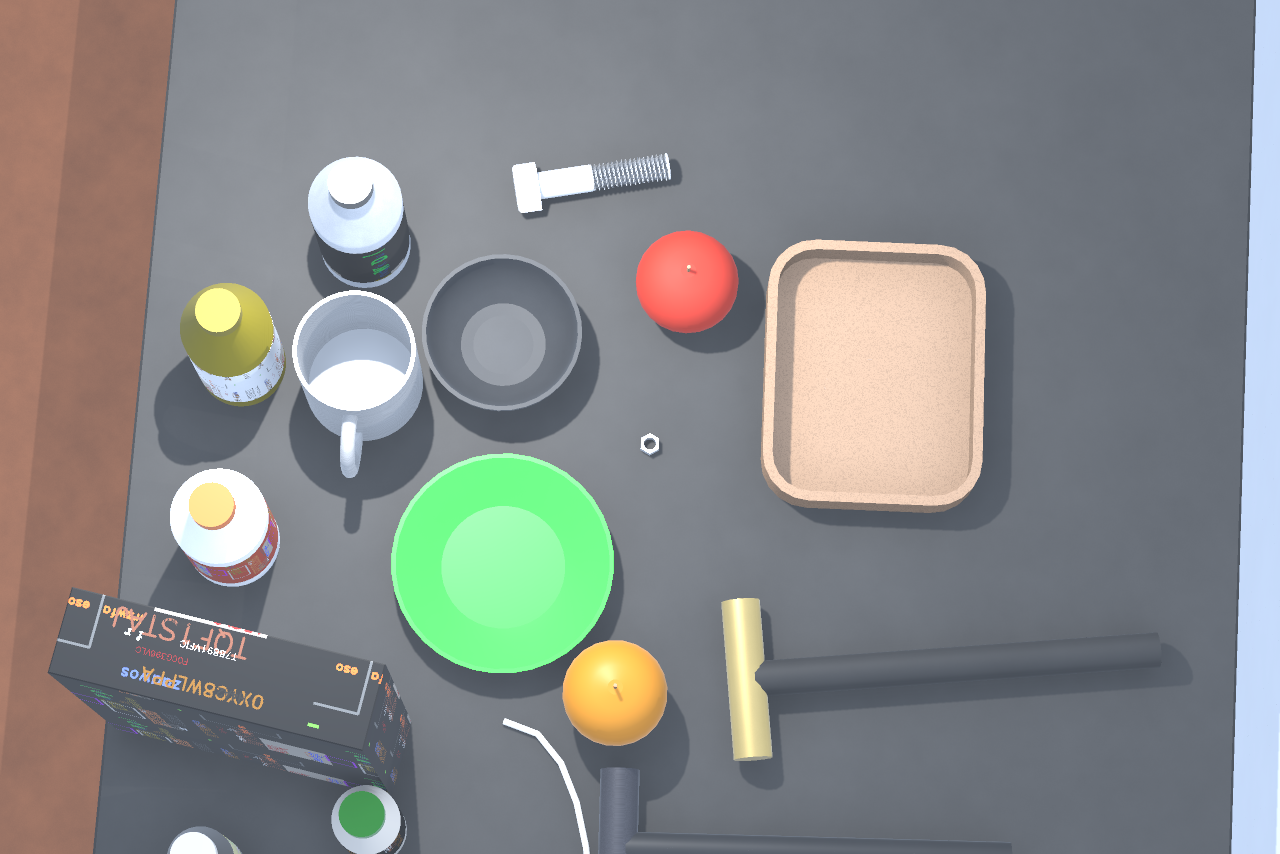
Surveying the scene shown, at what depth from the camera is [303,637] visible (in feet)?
7.73

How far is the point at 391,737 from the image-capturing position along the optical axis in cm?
221.7

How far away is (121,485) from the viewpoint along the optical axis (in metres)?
3.11

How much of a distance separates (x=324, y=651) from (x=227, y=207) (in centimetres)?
48.1

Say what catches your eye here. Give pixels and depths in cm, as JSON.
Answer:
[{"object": "mug", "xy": [358, 369], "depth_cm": 239.1}]

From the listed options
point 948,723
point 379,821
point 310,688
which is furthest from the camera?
point 948,723

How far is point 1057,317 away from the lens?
7.908ft

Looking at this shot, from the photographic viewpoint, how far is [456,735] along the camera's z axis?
2344 millimetres

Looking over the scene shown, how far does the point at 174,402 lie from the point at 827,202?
0.49 meters

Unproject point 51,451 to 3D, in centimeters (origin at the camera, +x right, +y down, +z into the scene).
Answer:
(-54.3, 2.3, 311.5)

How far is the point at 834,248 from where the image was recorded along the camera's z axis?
2388 millimetres

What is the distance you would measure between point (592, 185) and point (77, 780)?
945 mm

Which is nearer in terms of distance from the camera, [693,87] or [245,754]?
[245,754]

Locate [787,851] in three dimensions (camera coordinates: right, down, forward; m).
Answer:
(0.101, 0.290, 2.306)

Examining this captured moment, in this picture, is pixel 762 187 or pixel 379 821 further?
pixel 762 187

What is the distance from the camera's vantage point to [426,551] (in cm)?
236.0

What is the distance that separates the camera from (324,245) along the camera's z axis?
2.33 metres

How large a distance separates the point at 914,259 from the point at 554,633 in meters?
0.37
